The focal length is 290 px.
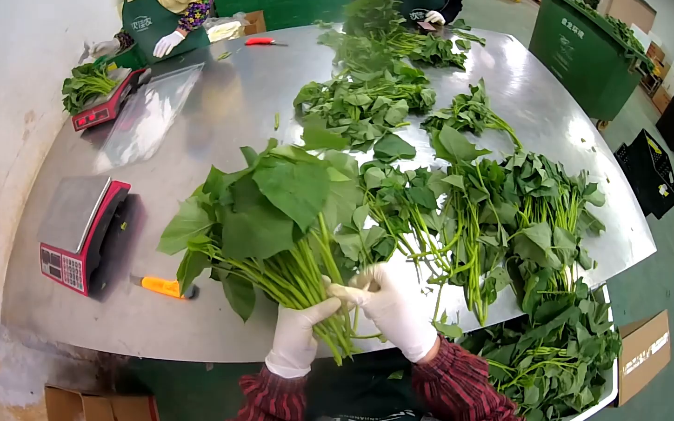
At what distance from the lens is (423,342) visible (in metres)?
0.293

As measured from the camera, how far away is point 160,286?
1.661 feet

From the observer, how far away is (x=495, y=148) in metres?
0.738

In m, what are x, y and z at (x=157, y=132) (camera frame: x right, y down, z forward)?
(-0.585, -0.263, 0.778)

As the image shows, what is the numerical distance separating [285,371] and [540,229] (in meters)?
0.511

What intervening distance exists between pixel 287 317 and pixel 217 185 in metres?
0.200

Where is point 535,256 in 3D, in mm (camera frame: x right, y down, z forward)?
(394, 86, 462)

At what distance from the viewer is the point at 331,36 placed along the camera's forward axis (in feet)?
3.259

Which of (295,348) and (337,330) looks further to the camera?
(337,330)

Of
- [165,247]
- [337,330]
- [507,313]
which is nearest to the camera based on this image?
[165,247]

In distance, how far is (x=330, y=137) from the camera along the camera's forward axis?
321 millimetres

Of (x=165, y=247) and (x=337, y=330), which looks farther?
(x=337, y=330)

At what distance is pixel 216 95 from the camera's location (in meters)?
1.405

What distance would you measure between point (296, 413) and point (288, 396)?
0.028m

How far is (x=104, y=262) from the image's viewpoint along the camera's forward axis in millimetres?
555

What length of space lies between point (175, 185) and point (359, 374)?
0.612m

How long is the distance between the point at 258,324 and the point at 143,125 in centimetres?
85.3

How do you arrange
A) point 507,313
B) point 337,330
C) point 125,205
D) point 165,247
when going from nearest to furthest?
1. point 165,247
2. point 337,330
3. point 507,313
4. point 125,205

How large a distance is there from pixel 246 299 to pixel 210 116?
138.8 centimetres

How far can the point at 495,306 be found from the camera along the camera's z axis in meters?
0.490

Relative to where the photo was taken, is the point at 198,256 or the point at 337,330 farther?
the point at 337,330

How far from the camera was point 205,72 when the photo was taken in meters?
1.216

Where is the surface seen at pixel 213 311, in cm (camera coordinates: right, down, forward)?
(-23.9, 19.4, 49.2)
